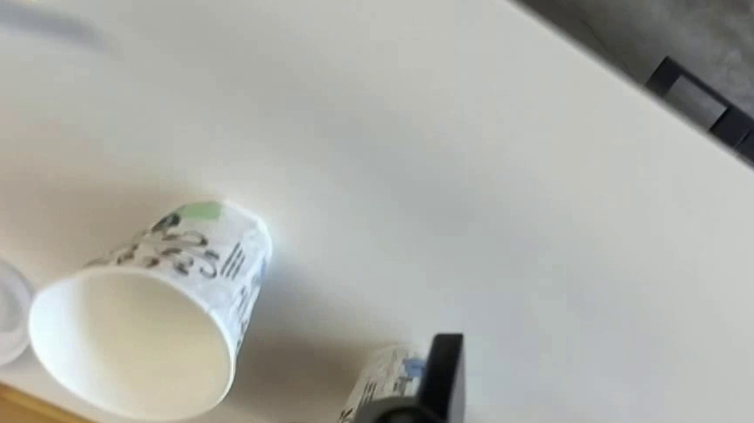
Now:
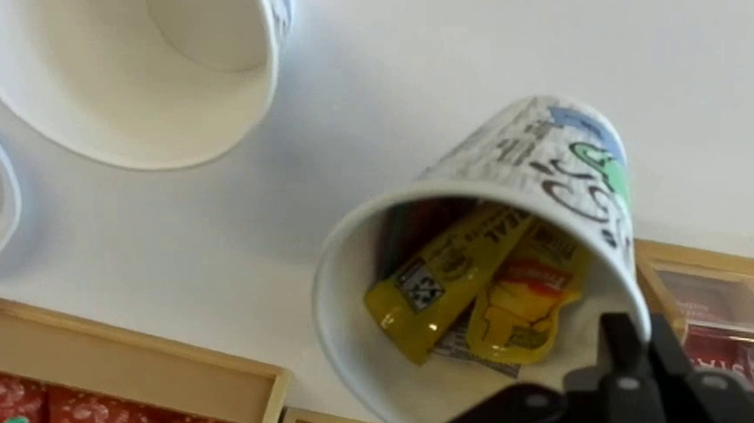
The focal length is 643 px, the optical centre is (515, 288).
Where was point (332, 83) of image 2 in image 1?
[286, 301]
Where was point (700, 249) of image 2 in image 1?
out of view
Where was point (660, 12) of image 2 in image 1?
[534, 311]
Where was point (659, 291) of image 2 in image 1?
out of view
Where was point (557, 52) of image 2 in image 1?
[455, 317]
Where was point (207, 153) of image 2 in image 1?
[172, 409]
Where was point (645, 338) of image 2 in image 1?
on the gripper
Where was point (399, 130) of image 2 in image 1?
[329, 339]
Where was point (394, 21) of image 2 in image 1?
[340, 275]
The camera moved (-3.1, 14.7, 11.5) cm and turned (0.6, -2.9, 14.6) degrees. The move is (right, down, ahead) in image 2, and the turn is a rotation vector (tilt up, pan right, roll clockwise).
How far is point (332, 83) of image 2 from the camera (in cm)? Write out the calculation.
Match in image 1: (286, 301)
Lens distortion: small
Corrected for the turn = (286, 301) rotated by (-0.6, 2.9, -14.6) degrees = (333, 360)
Disparity in y = 360 − 83 = 277 px
Pixels from centre = 360 − 288 = 72 px
Depth = (focal length × move down − pixels from centre × move ahead) / disparity = (643 × 14.7 − 72 × 11.5) / 277 = (9452.1 − 828) / 277 = 8624.1 / 277 = 31.1 cm
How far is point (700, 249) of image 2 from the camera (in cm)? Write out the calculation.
Match in image 1: out of view, so can't triangulate
Depth ≈ 38.0 cm
